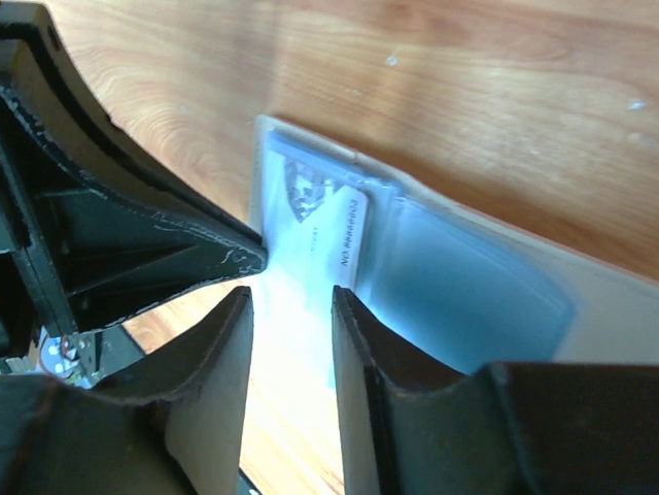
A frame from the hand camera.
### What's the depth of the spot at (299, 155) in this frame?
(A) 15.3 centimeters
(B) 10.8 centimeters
A

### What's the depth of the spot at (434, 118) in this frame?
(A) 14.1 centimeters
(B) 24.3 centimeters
A

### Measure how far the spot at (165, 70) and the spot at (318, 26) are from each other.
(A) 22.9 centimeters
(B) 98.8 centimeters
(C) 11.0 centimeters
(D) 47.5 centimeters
C

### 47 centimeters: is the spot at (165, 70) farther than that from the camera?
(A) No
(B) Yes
A

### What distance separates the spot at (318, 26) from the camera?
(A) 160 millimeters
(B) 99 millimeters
A

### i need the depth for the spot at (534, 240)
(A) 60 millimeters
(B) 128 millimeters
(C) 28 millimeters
B

